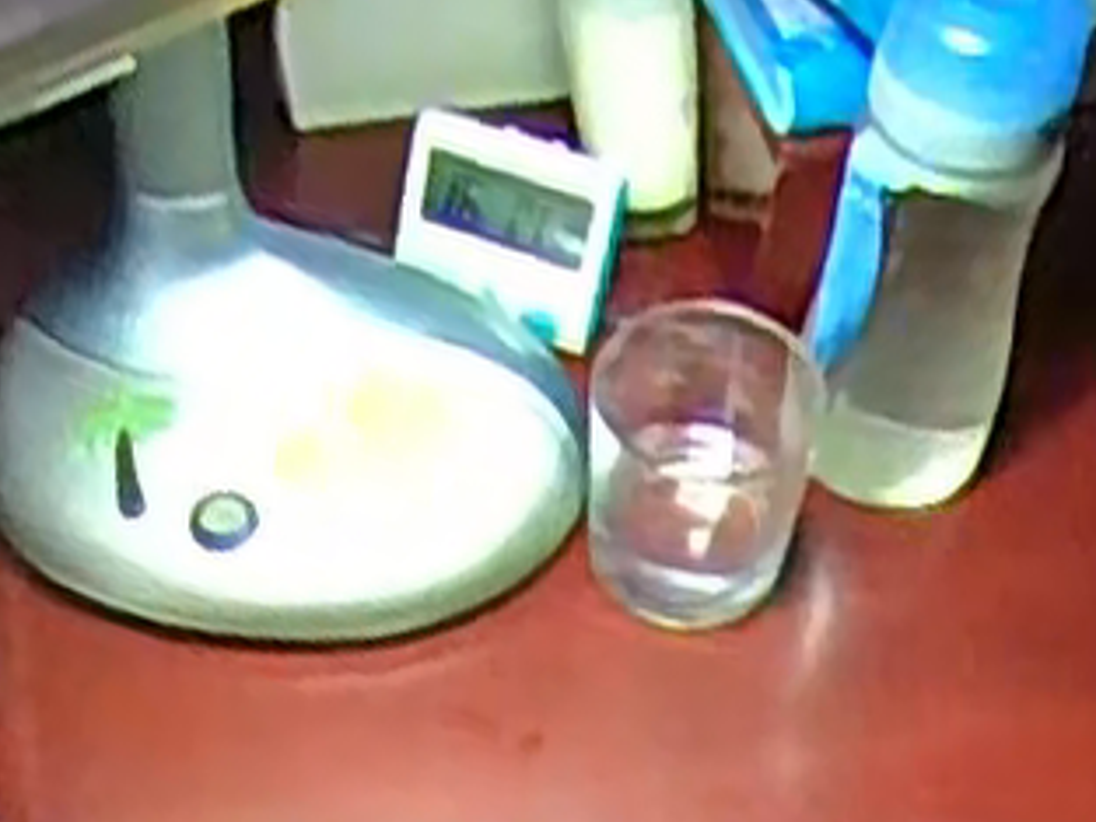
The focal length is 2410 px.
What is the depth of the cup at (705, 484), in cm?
79.6
